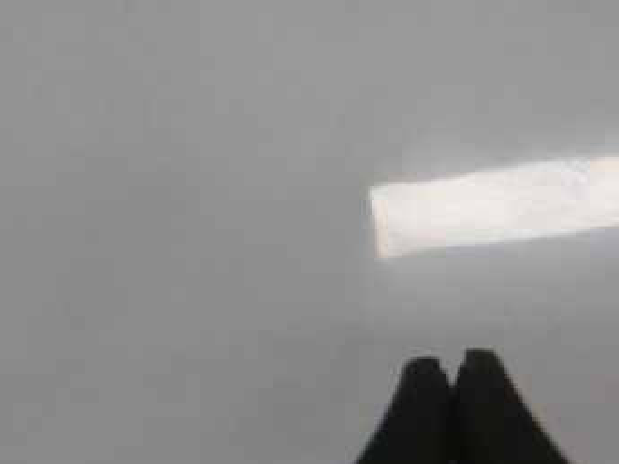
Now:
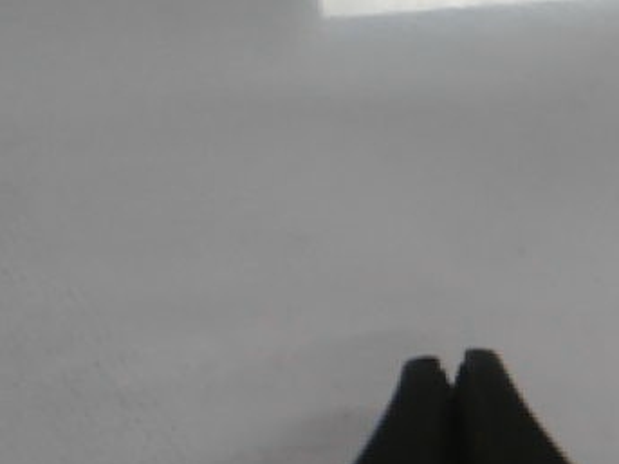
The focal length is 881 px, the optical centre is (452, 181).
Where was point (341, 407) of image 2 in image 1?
out of view
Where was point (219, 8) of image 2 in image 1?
[315, 365]
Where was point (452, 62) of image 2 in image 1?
hidden
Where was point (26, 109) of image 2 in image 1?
[152, 461]
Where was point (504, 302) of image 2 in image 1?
out of view
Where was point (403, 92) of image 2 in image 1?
hidden
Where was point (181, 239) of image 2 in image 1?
out of view
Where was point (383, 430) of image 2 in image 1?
on the gripper
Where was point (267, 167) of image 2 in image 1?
out of view
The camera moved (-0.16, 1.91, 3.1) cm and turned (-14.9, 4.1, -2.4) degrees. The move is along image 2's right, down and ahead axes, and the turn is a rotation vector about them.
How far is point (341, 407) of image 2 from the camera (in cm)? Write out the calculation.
Match in image 1: out of view, so can't triangulate
Depth ≈ 14.6 cm
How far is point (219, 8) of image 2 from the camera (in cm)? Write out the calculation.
Match in image 1: (315, 365)
Lens distortion: small
Corrected for the turn = (315, 365) rotated by (14.9, -4.1, 2.4) degrees = (250, 127)
Disparity in y = 127 − 8 = 119 px
Pixels from centre = 127 − 181 = -54 px
Depth = (focal length × move down − pixels from centre × move ahead) ÷ disparity = (881 × 1.91 − (-54) × 3.1) ÷ 119 = (1682.71 − (-167.4)) ÷ 119 = 1850.11 ÷ 119 = 15.5 cm
